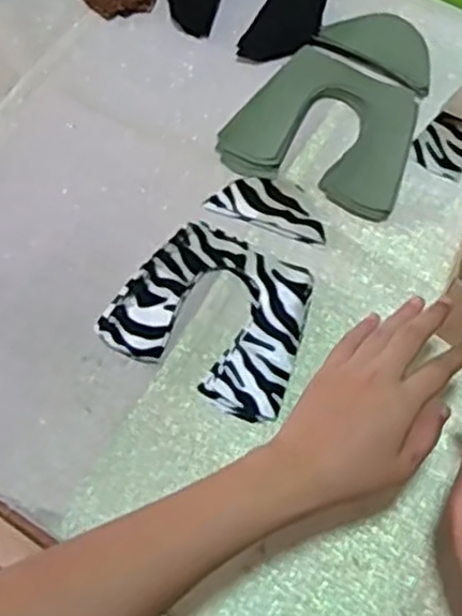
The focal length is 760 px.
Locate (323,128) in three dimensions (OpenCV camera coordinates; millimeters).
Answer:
(84, -166, 684)

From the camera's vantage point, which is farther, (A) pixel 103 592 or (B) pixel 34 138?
(B) pixel 34 138

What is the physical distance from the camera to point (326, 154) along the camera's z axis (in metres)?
0.673

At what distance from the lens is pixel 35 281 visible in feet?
2.212

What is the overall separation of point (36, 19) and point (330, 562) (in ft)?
1.847

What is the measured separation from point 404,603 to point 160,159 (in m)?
0.410

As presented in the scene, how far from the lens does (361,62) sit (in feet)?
2.229

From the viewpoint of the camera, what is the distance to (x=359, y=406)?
451 millimetres

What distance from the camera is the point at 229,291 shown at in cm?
64.4

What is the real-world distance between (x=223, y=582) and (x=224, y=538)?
16.3 centimetres

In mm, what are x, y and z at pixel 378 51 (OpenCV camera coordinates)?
(138, -240, 686)

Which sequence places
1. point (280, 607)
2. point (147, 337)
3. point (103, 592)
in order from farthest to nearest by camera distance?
point (147, 337)
point (280, 607)
point (103, 592)

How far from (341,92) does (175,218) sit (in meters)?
0.193

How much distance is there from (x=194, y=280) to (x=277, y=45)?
24.7 cm

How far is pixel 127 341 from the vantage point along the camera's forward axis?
2.060 feet

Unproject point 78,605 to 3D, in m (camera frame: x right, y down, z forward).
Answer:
(-0.074, 0.145, 0.405)

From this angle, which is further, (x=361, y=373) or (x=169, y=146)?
(x=169, y=146)

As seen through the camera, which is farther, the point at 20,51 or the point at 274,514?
the point at 20,51

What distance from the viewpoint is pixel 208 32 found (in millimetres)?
725

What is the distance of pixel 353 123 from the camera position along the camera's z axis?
26.82 inches

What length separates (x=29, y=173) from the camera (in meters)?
0.703

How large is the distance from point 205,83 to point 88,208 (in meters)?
0.160

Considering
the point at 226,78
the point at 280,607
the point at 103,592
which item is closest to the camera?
the point at 103,592
